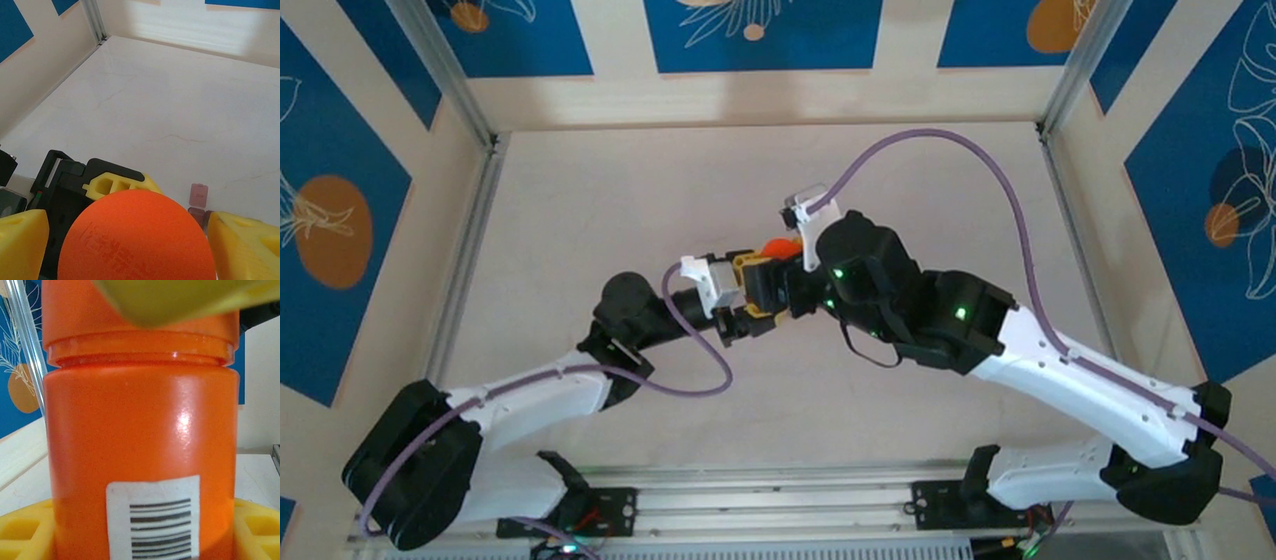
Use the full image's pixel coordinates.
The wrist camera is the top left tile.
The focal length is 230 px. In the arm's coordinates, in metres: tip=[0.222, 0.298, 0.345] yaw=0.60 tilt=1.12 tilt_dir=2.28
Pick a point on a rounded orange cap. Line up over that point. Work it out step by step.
Rounded orange cap: at (137, 239)
Spot straight below the gripper: (128, 221)
Error right in the picture ≈ 0.007 m
Error up in the picture ≈ -0.012 m
Picture right, in the arm's axes = (cos(yaw), sin(yaw)) = (cos(0.60), sin(0.60)) = (0.825, 0.565)
Picture up, in the arm's axes = (-sin(yaw), cos(yaw)) = (-0.565, 0.825)
Move = error right × picture right + error up × picture up = 0.007 × (0.825, 0.565) + (-0.012) × (-0.565, 0.825) = (0.013, -0.006) m
Goal = tip + move = (0.222, 0.298) + (0.013, -0.006) = (0.235, 0.292) m
Distance to move = √(0.013² + (-0.006)²) = 0.014 m
Lined up to begin with (within 0.02 m)? 0.014 < 0.02, so yes
